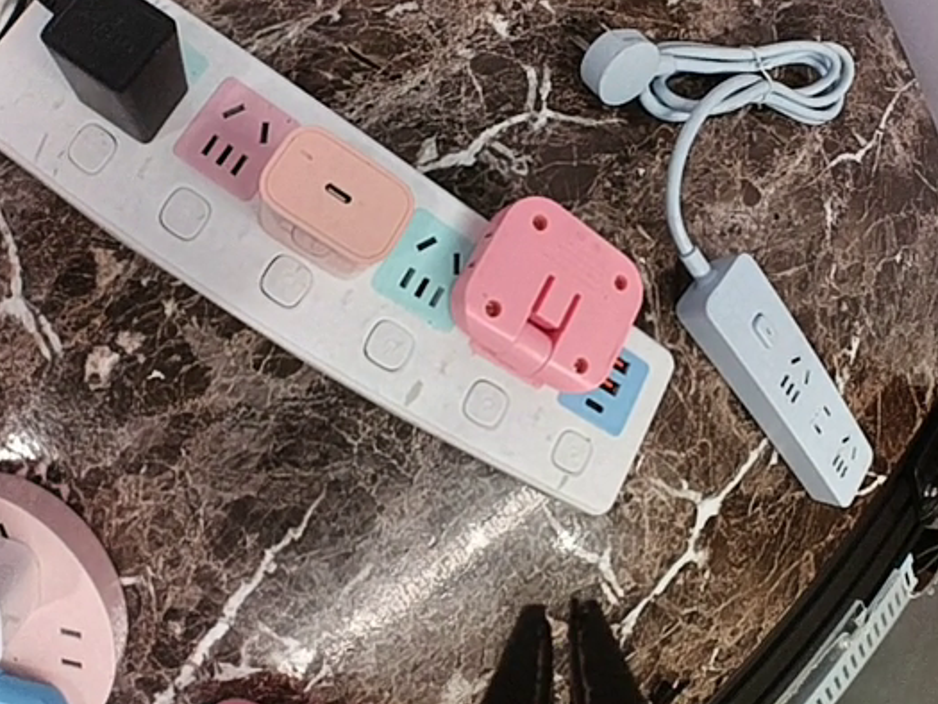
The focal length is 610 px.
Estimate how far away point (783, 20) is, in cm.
37.1
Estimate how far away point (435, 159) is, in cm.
24.9
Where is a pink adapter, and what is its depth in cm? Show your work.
Position in the image: (549, 297)
Opposite edges: (507, 369), (590, 231)
Apparent span = sqrt((590 - 507)^2 + (369 - 231)^2) = 161 px
Physical span: about 5.9 cm
Depth = focal length * physical span / apparent span = 610 * 5.9 / 161 = 22.4 cm
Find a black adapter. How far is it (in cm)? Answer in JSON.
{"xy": [117, 47], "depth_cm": 12.5}
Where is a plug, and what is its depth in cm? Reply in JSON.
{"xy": [335, 204], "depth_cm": 15.9}
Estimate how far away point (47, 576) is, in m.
0.141
